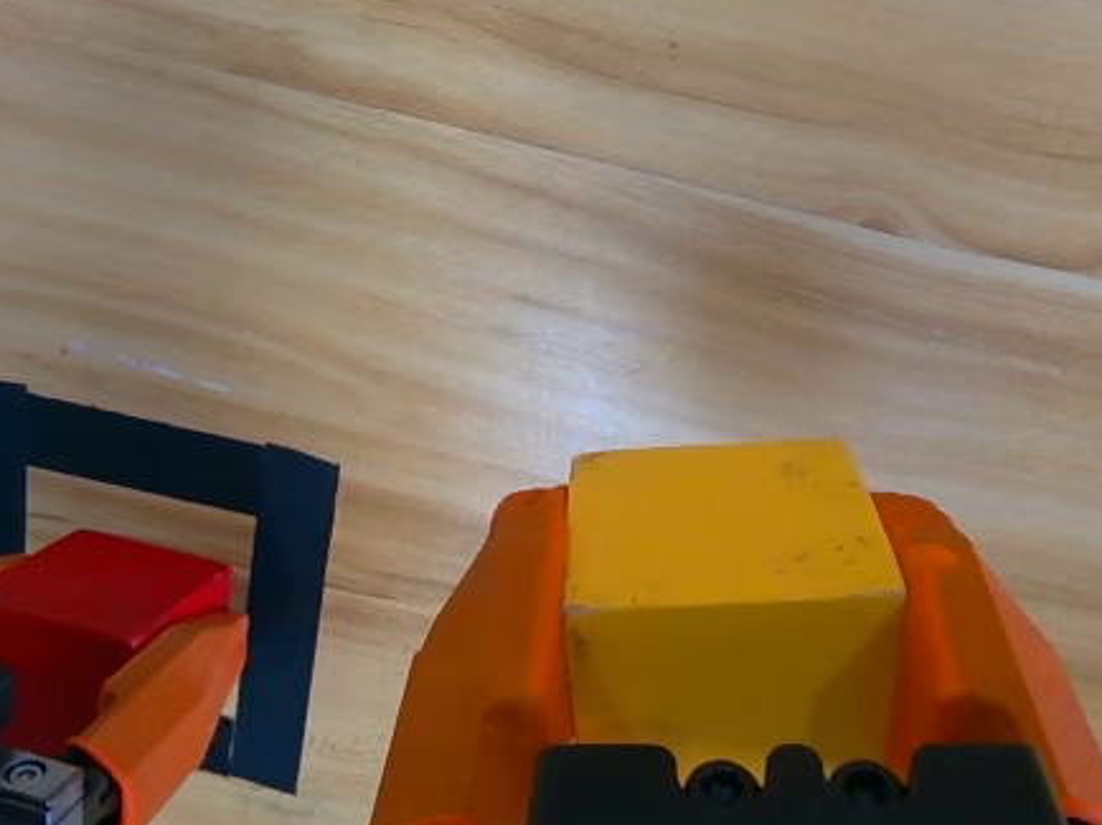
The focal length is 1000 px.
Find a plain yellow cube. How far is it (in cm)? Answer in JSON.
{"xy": [735, 602], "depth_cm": 11.3}
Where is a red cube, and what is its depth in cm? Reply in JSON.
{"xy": [67, 615], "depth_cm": 21.3}
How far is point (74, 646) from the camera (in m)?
0.212
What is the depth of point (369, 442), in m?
0.252
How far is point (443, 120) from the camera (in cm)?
22.8
